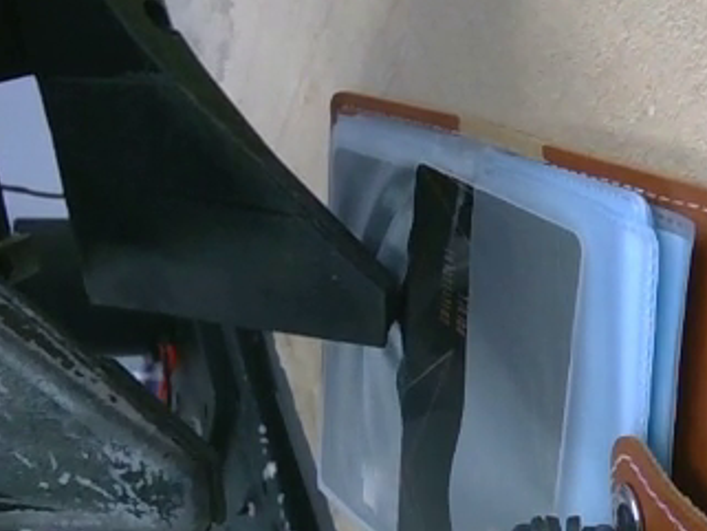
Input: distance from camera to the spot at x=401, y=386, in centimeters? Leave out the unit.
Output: 20.6
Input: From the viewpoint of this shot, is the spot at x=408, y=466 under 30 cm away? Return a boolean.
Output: true
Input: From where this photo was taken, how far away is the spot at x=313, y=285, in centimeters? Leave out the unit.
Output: 20.8
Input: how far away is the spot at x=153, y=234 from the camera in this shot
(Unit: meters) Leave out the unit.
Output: 0.220
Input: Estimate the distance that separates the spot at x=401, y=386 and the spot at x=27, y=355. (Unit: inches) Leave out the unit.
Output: 3.2
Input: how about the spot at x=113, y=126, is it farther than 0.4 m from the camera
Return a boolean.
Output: false
